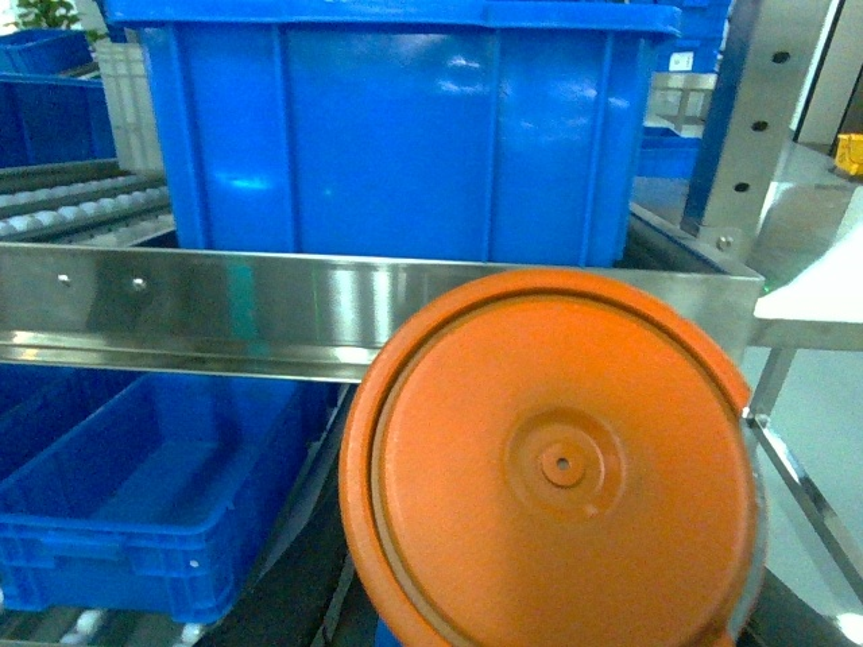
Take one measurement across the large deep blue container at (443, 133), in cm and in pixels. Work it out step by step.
Physical size ≈ 31.8 cm
Edge pixels: (158, 133), (641, 133)
Size in the image = 641 − 158 = 483 px
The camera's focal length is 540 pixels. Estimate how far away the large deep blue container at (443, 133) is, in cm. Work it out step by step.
Distance = focal length × physical size / size in the image = 540 × 31.8 / 483 = 35.6 cm
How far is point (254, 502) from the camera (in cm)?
81.2
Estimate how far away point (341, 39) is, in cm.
32.6
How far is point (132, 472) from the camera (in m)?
1.00
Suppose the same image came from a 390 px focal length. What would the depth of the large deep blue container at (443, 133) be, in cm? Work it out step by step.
Distance = focal length × physical size / size in the image = 390 × 31.8 / 483 = 25.7 cm
